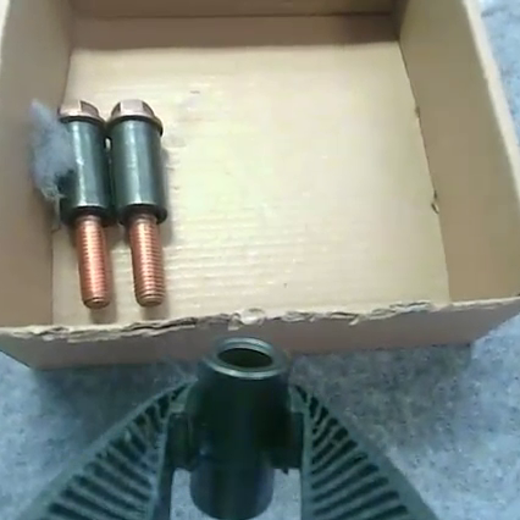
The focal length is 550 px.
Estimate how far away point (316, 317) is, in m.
0.138
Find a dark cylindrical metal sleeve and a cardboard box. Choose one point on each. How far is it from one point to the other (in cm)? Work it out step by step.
Dark cylindrical metal sleeve: at (136, 137), depth ~ 19.0 cm
Cardboard box: at (353, 208), depth ~ 20.4 cm
Gap in the image plane ~ 8.0 cm
Depth gap = 20.4 - 19.0 = 1.4 cm
Straight-line distance = sqrt(gap in the image plane**2 + depth gap**2) = sqrt(8.0**2 + 1.4**2) = 8.1 cm
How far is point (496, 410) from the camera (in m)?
0.182
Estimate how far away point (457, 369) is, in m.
0.186
